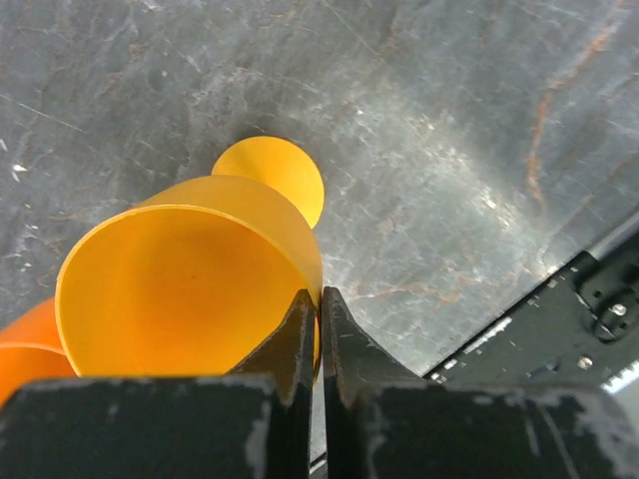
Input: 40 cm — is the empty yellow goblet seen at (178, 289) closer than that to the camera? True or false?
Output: True.
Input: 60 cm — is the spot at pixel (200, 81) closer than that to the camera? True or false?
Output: True.
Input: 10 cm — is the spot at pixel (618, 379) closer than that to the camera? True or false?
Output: False.
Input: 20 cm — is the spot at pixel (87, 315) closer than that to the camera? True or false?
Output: True.
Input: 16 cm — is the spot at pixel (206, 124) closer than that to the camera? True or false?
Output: False.
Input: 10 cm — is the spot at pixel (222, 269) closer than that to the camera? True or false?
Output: False.
